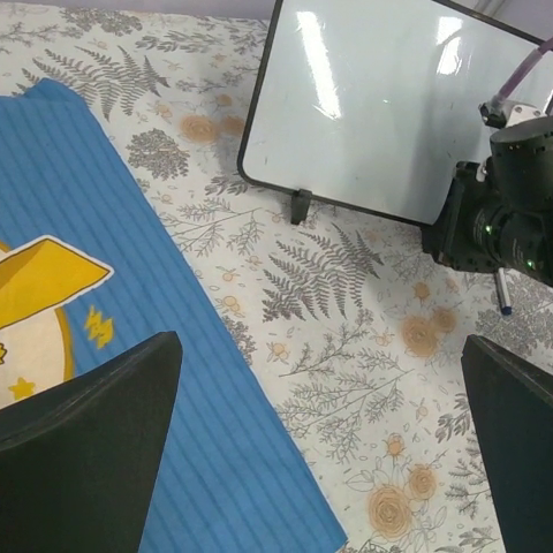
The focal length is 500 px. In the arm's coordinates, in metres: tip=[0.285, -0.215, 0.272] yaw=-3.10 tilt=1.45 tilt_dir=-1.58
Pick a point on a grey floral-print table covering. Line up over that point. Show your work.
Grey floral-print table covering: pixel (358, 380)
Spot straight below the gripper: (188, 485)
Offset right in the picture ≈ 0.140 m
Offset up in the picture ≈ 0.103 m
Picture right, in the arm's axes = (cos(yaw), sin(yaw)) = (cos(-3.10), sin(-3.10)) = (-0.999, -0.042)
Picture up, in the arm's axes = (-sin(yaw), cos(yaw)) = (0.042, -0.999)
Move = offset right · picture right + offset up · picture up = 0.140 · (-0.999, -0.042) + 0.103 · (0.042, -0.999) = (-0.136, -0.109) m
Target = tip + move = (0.285, -0.215) + (-0.136, -0.109) = (0.149, -0.324) m
Distance to move = √((-0.136)² + (-0.109)²) = 0.174 m
Lined up before the move (within 0.02 m)? 0.174 ≥ 0.02, so no
